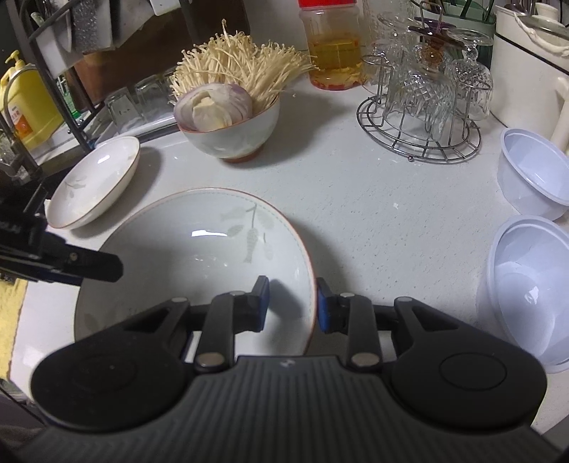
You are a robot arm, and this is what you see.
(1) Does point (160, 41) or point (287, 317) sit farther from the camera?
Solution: point (160, 41)
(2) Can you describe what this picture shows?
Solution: A black gripper is held over a kitchen counter with a large pale oval dish, a bowl of mushrooms and garlic, and various cups, glasses and jars around it.
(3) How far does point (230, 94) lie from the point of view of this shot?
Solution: 21.3 cm
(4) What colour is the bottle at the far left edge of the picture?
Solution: The bottle is yellow.
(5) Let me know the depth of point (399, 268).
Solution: 18.8 cm
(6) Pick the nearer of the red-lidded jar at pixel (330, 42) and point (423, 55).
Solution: point (423, 55)
